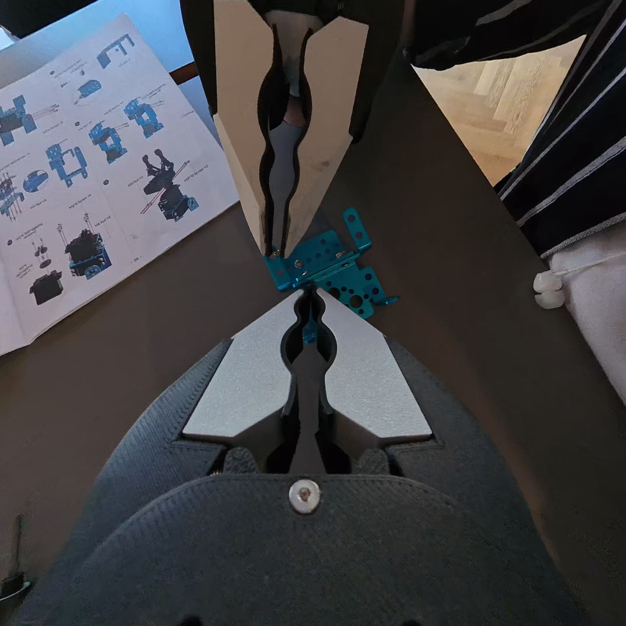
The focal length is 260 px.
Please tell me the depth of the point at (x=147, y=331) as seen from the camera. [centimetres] 19.0 centimetres.
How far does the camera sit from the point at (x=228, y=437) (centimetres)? Depth: 6.4 centimetres.
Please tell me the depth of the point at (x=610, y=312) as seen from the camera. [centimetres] About 12.6 centimetres.
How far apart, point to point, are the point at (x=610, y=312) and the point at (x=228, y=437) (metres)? Roughly 0.177 metres.
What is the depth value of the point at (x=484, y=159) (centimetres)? Roughly 130.6 centimetres.
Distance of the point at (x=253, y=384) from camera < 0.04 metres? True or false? false
